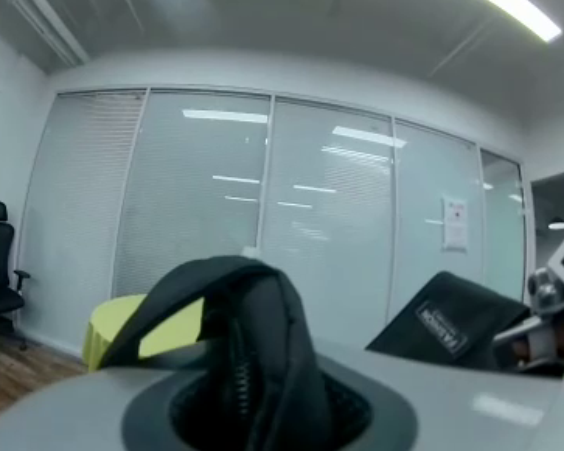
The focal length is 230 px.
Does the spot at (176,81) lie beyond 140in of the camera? No
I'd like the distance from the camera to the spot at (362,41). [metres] 2.053m
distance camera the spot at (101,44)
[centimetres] 163.9cm
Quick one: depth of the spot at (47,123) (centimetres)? 150.5cm
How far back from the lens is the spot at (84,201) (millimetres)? 1526mm
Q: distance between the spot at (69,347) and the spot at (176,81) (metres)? 2.528m
